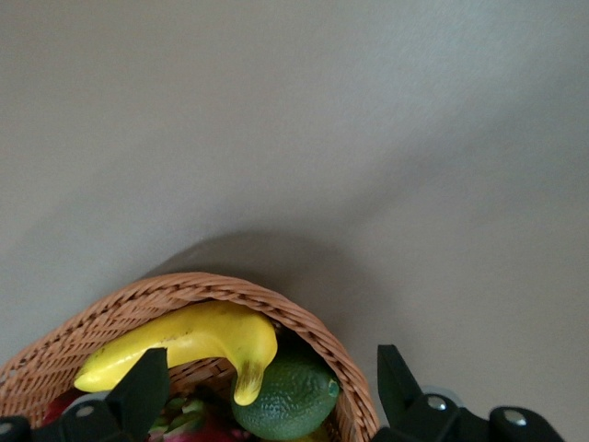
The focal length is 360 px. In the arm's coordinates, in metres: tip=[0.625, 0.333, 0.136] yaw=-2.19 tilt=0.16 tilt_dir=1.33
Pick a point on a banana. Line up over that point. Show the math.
Banana: pixel (213, 329)
Spot straight below the gripper: (306, 266)
Gap right in the image: about -0.055 m
Gap up in the image: about -0.024 m
Image right, in the arm's axes = (cos(yaw), sin(yaw)) = (cos(-2.19), sin(-2.19)) = (-0.580, -0.814)
Image up, in the arm's axes = (-sin(yaw), cos(yaw)) = (0.814, -0.580)
Move = gap right * image right + gap up * image up = -0.055 * (-0.580, -0.814) + (-0.024) * (0.814, -0.580) = (0.012, 0.059) m
Goal = tip + move = (0.625, 0.333) + (0.012, 0.059) = (0.637, 0.392) m
Distance to move = sqrt(0.012^2 + 0.059^2) = 0.060 m
Lined up before moving (within 0.02 m)? 0.060 >= 0.02, so no
